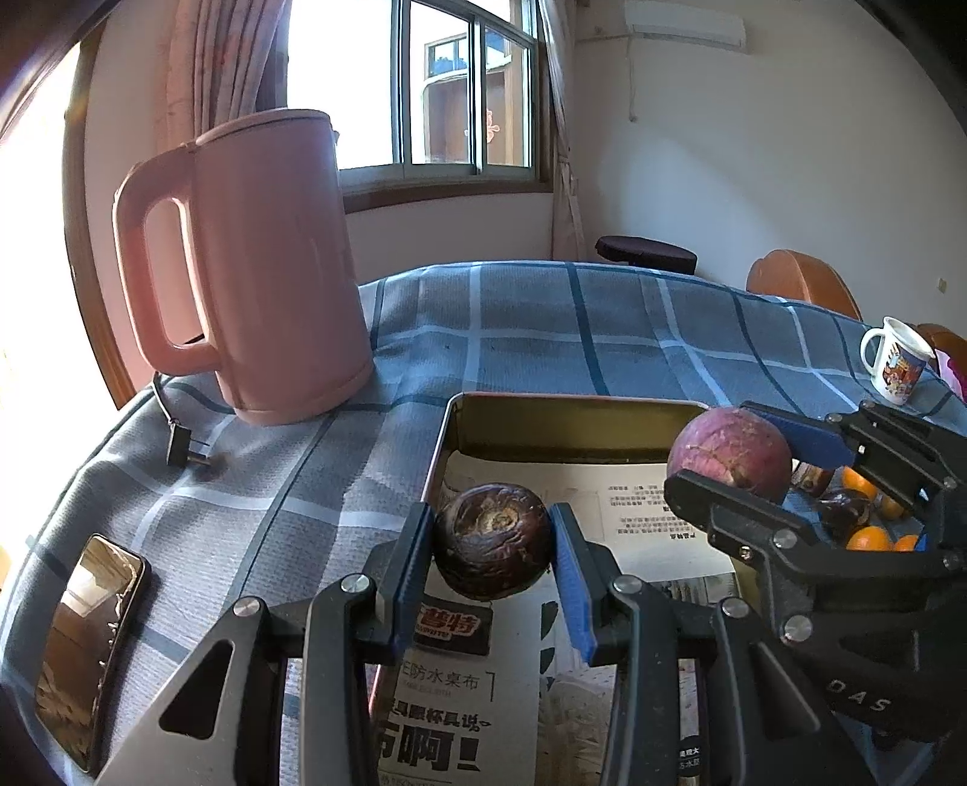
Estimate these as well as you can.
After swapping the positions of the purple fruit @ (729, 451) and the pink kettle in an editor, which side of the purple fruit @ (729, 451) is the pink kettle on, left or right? right
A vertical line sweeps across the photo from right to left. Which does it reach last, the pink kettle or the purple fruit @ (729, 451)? the pink kettle
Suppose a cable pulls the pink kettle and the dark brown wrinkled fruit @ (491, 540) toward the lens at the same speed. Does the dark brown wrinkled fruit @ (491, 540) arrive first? yes
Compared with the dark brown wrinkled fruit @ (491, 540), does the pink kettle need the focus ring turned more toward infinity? yes
